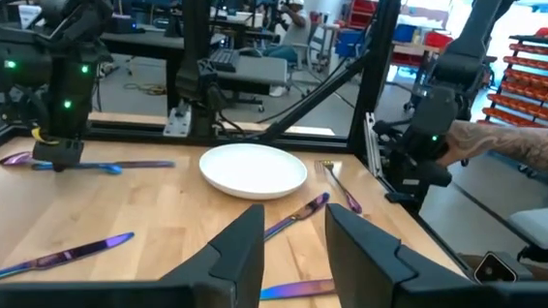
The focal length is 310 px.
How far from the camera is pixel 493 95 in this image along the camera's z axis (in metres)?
3.460

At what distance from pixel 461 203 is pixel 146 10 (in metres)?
2.352

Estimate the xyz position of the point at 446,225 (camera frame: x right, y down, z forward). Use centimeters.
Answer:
(111.4, 45.9, 200.4)

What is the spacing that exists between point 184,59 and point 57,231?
0.367m

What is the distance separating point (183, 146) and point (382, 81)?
45.4 centimetres

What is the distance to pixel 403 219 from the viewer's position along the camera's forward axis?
0.517m

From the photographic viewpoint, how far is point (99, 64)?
1.491ft

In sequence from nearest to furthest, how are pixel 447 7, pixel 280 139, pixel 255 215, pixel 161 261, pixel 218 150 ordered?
pixel 255 215, pixel 161 261, pixel 218 150, pixel 280 139, pixel 447 7

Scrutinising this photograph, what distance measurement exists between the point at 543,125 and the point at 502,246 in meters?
1.815

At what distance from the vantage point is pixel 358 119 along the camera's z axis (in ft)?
2.375

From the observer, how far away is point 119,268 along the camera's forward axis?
1.135 feet

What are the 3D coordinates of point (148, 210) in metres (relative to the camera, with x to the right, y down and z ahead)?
(-0.182, 0.082, 0.451)

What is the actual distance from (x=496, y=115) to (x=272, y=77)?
329.7cm

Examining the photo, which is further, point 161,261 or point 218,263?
point 161,261

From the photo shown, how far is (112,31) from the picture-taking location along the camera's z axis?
44.29 inches

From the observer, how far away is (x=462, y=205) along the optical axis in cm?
226.1

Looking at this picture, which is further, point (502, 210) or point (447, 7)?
point (447, 7)

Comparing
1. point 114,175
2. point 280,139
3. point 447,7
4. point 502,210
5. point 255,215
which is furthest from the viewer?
point 447,7

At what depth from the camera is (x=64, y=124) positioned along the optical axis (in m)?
0.455

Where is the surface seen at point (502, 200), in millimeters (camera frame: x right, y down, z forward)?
(1761, 363, 2401)

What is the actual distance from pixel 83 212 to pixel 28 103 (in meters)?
0.168

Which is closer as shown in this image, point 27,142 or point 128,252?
point 128,252

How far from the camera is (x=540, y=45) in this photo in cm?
300.2
